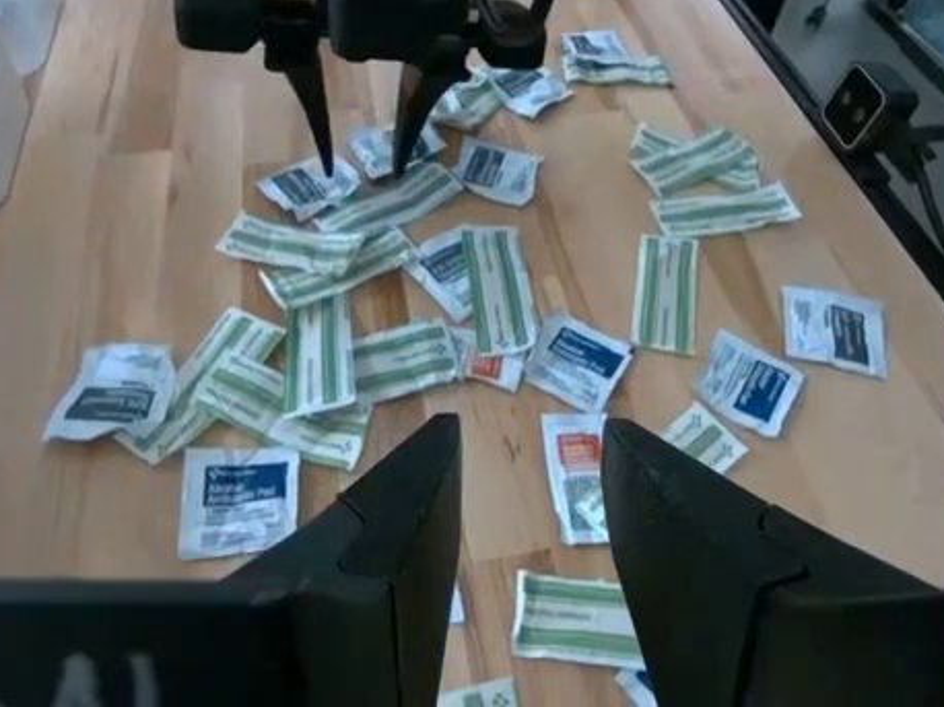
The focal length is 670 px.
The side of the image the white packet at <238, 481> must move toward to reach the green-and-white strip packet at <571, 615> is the right.
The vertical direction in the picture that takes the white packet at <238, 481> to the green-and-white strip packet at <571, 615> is down.
